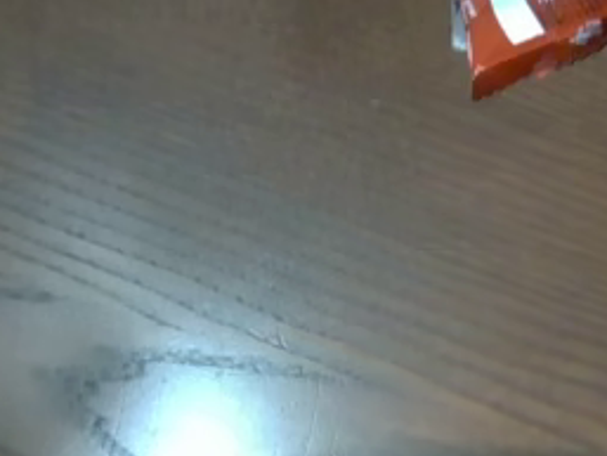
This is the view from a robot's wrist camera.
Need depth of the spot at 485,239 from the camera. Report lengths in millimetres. 275 mm.
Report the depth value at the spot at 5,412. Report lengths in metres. 0.282 m.
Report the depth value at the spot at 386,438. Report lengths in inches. 11.5 in.
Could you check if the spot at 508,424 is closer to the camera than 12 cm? No.
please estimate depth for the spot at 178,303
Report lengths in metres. 0.276 m.
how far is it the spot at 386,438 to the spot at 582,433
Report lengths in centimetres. 7.6 cm.
